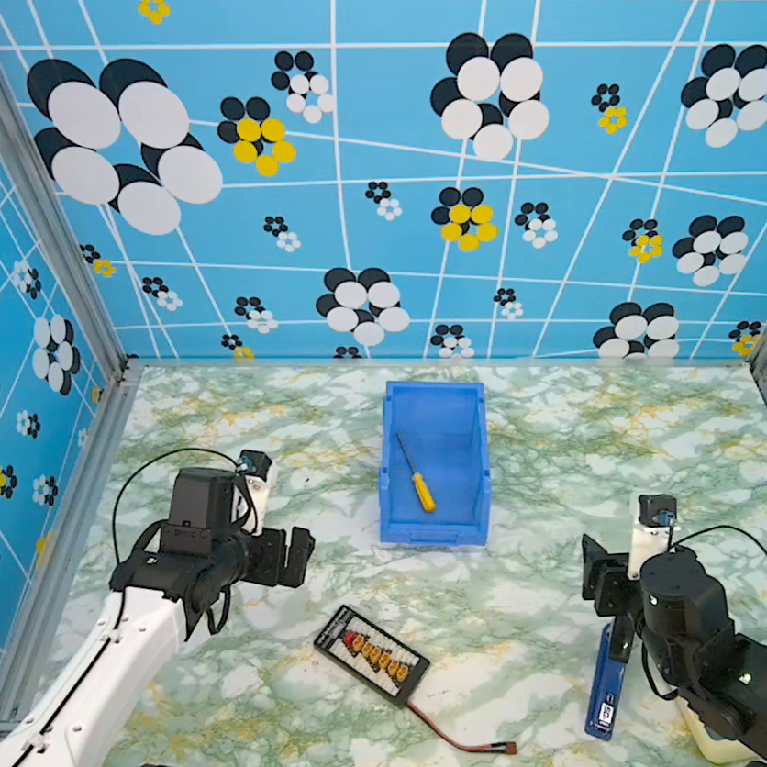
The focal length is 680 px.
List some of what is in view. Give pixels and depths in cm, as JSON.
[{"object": "yellow handled screwdriver", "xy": [422, 490], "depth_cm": 103.9}, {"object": "blue plastic bin", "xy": [438, 491], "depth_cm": 106.9}]
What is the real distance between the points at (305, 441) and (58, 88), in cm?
60.1
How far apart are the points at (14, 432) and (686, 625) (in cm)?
90.3
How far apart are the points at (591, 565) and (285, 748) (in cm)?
43.1
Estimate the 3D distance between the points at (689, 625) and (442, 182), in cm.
70.2
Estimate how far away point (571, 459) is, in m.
1.092
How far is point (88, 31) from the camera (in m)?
0.841
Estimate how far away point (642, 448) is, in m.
1.103
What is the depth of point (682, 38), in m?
0.847
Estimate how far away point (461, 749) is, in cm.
81.3
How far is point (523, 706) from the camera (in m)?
0.854
